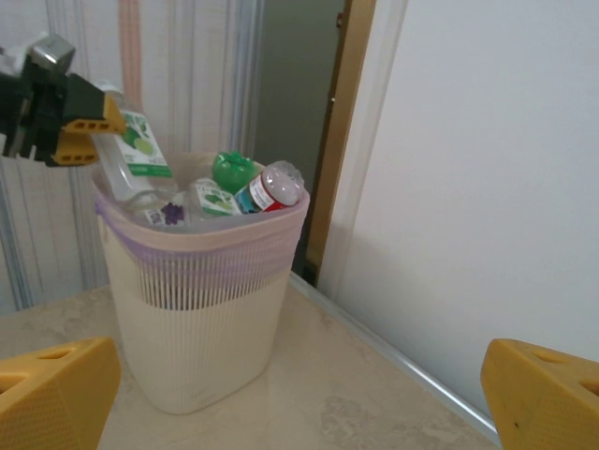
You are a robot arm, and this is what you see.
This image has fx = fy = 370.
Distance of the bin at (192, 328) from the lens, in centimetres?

approximately 45.6 centimetres

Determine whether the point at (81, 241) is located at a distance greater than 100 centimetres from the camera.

no

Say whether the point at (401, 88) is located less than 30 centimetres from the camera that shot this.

no

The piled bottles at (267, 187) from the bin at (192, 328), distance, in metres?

approximately 0.200 metres

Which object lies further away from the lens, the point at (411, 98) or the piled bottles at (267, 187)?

the point at (411, 98)

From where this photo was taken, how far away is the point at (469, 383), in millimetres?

approximately 663 millimetres

